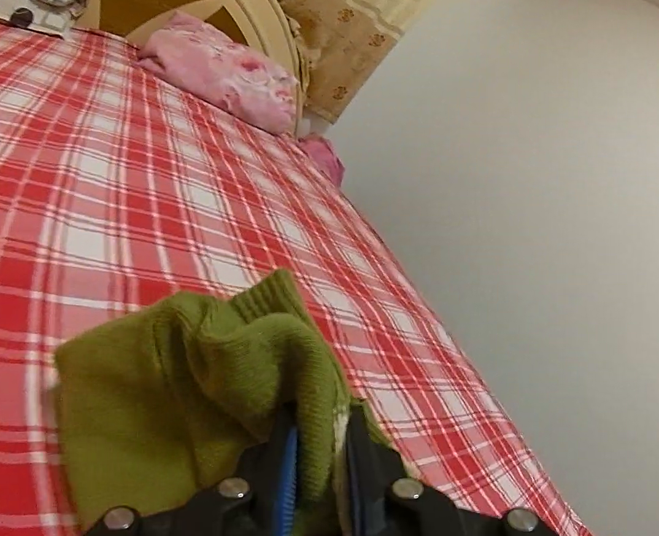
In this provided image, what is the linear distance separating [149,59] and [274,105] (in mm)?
434

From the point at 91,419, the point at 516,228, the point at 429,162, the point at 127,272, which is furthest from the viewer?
the point at 429,162

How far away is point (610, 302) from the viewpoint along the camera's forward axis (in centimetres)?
104.0

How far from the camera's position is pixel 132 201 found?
0.388 metres

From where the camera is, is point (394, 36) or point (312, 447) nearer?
point (312, 447)

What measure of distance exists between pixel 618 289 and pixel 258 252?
4.009ft

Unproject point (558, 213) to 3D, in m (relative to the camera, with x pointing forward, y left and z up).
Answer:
(1.207, -0.844, 0.229)

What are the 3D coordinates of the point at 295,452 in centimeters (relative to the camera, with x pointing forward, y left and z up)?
(8.8, 0.9, -4.7)

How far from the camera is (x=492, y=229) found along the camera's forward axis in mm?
1374

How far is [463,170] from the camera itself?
4.856ft

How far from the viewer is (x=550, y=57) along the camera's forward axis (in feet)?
4.128

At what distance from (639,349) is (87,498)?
1442 mm

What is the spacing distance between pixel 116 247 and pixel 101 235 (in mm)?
21

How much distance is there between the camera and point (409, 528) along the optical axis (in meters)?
0.063

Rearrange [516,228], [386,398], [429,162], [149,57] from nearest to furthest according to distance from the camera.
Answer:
[386,398], [149,57], [516,228], [429,162]

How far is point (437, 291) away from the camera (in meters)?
1.490

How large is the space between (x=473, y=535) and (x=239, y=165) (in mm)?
743

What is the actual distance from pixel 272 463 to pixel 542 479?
72.5 centimetres

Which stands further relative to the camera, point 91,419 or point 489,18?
point 489,18

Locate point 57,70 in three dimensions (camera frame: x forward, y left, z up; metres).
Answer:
(0.543, 0.541, 0.430)

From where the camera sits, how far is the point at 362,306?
57.2 centimetres

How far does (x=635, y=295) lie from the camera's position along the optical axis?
98.4 cm

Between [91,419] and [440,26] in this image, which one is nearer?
[91,419]
